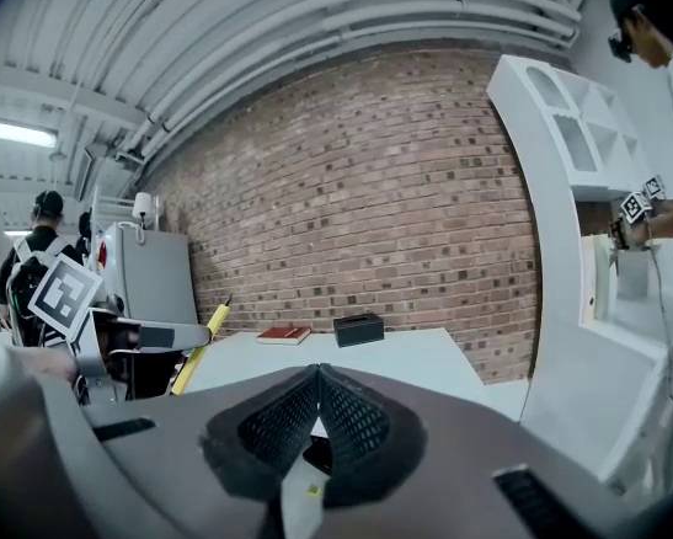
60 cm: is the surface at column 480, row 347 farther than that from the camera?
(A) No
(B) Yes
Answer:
B
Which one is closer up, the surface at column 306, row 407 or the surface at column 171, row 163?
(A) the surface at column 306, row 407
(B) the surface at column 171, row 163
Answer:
A
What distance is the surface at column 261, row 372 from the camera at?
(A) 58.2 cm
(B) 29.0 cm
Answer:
A
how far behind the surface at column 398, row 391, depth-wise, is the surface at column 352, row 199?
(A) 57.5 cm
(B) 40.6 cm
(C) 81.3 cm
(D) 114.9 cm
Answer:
C
